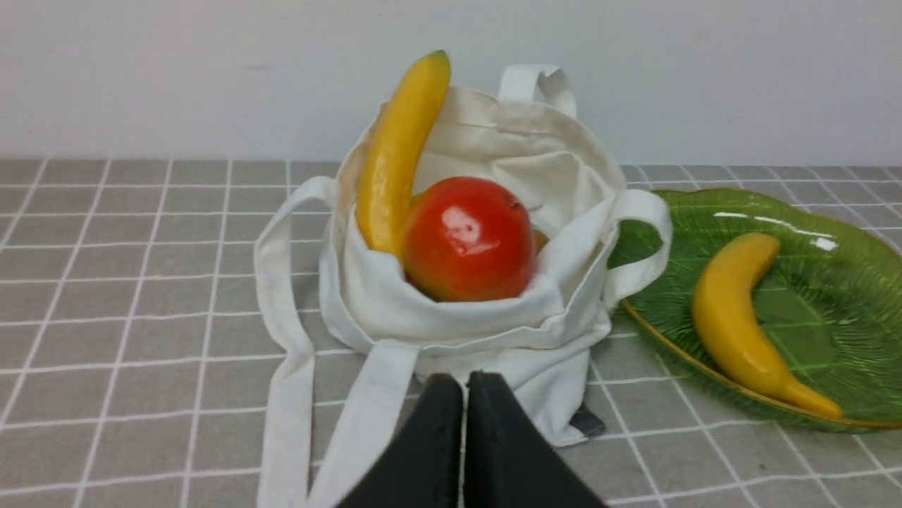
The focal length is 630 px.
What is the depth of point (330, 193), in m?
0.387
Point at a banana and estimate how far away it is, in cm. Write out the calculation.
Pixel: (411, 111)
Edges: (370, 141), (420, 155)
Span in pixels = √((420 - 370)² + (155 - 141)²) = 52 px
Real span ≈ 3.2 cm
Distance from the camera = focal length × real span / span in pixels = 630 × 3.2 / 52 = 38.8 cm
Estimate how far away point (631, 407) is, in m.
0.394
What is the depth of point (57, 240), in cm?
45.9
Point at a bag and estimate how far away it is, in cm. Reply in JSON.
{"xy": [511, 140], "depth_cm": 45.6}
